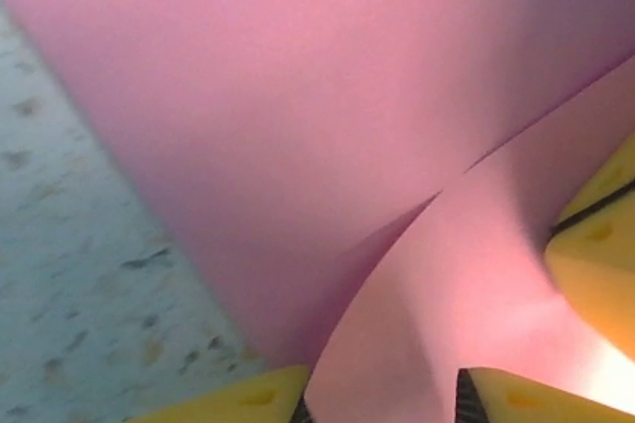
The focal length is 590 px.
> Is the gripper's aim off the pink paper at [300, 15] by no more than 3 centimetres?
No
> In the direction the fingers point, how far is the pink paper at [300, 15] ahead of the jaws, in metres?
Approx. 0.021 metres.
